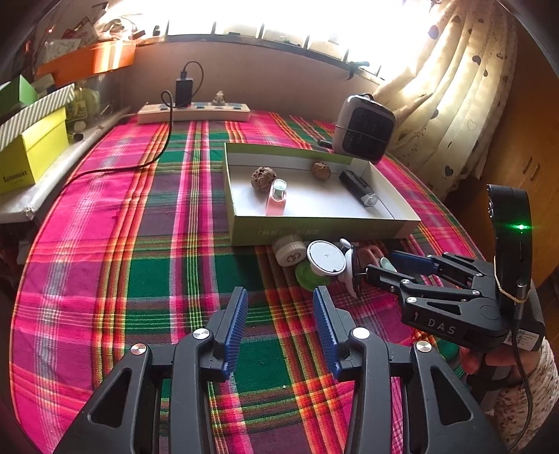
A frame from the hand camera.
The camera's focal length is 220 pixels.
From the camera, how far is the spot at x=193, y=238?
~18.5 centimeters

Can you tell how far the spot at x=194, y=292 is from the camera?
~15.1 centimeters

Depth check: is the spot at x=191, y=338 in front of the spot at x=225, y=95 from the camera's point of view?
yes

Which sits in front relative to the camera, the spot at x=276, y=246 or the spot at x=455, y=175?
the spot at x=276, y=246

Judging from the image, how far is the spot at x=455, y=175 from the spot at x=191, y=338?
~110.7 centimeters

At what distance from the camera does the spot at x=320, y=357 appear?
~13.8 centimeters

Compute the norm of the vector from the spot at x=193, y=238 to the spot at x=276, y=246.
~7.7 centimeters

